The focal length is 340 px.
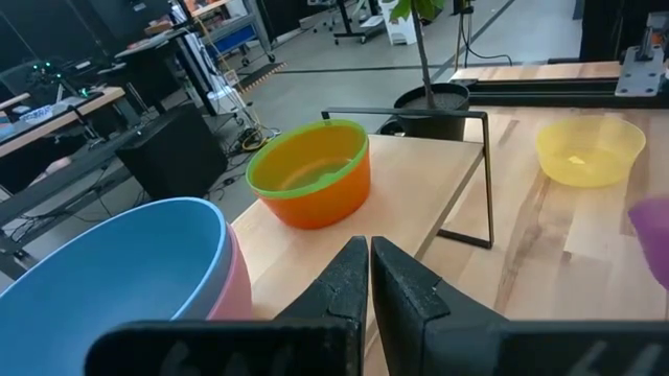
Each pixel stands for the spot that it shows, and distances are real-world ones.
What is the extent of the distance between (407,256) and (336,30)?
5.539m

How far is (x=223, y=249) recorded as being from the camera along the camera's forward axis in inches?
7.18

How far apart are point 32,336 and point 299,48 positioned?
17.739 ft

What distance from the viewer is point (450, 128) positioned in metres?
0.523

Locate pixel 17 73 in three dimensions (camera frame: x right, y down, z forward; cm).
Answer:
(-264.8, -97.3, 277.4)

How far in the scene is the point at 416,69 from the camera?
126.44 inches

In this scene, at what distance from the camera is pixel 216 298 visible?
0.173m

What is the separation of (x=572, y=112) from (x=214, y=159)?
2524 mm

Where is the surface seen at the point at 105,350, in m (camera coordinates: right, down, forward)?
(-0.024, 0.017, 0.035)

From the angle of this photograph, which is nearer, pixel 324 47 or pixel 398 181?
pixel 398 181

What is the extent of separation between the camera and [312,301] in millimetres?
64

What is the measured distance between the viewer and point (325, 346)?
0.115ft

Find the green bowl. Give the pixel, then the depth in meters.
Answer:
(304, 158), 0.367 meters

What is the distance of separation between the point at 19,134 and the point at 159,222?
102.41 inches

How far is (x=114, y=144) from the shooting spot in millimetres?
2346

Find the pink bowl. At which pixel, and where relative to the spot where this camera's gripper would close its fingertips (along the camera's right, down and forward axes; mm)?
[239, 287], offset (-67, 37, 86)

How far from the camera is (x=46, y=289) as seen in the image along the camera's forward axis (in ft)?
0.719

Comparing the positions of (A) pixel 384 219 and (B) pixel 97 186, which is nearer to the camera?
(A) pixel 384 219

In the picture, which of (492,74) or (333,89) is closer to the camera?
(492,74)
